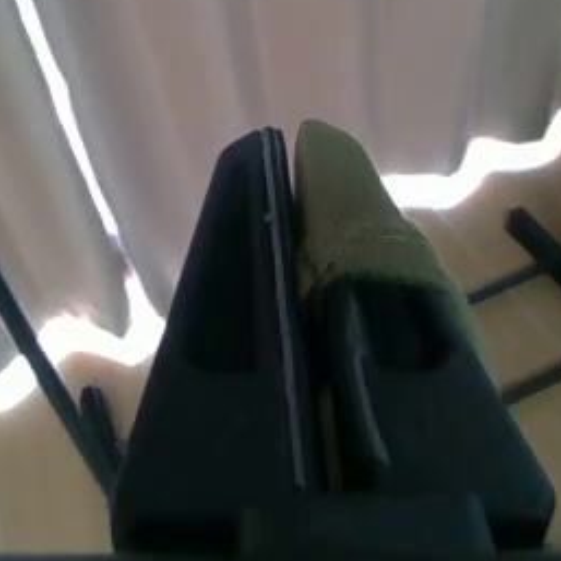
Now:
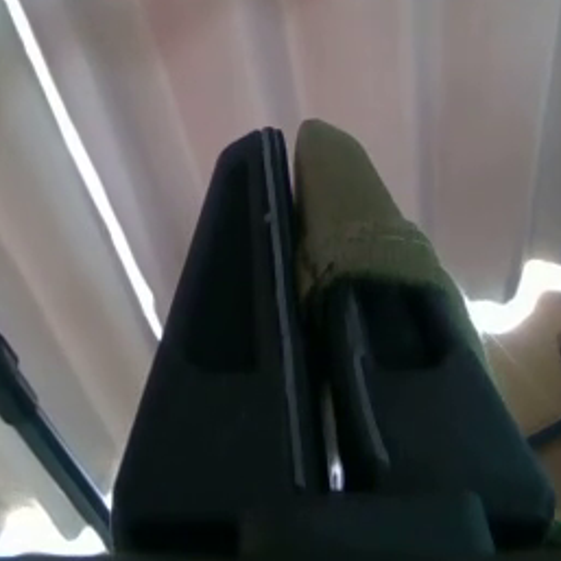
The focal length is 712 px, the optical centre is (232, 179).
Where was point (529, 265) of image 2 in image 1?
[474, 142]
